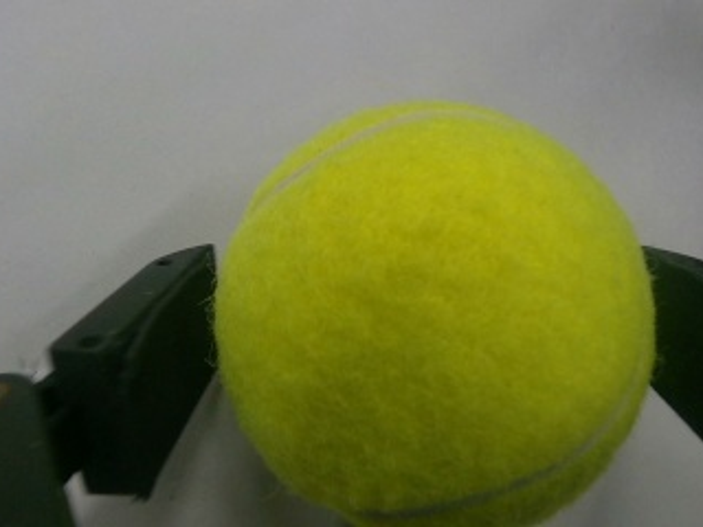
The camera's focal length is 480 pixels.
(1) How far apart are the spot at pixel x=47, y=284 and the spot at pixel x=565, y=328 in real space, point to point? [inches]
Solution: approx. 4.1in
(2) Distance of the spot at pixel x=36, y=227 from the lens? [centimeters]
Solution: approx. 10.9cm
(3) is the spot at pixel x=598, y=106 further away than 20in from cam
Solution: no
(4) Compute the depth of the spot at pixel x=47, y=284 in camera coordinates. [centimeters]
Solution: approx. 10.5cm
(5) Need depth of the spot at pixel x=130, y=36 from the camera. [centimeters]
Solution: approx. 13.4cm
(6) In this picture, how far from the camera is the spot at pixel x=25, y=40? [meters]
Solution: approx. 0.128m
